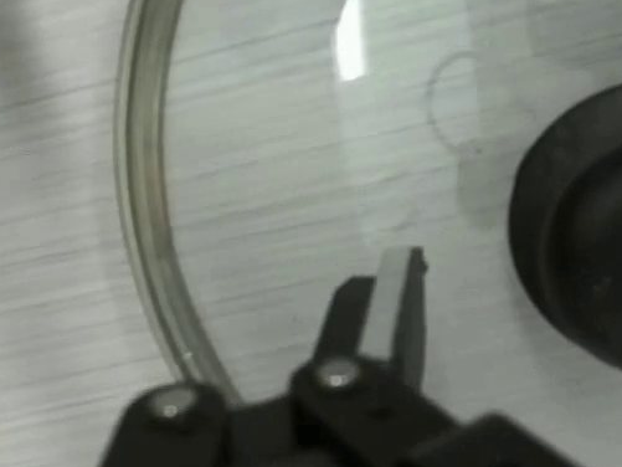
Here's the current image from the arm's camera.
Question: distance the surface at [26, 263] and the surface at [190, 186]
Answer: 5.2 cm

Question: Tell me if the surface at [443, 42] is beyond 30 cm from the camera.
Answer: No

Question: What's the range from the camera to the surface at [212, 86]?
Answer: 22.9 cm

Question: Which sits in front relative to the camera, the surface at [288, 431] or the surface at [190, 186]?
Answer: The surface at [288, 431]

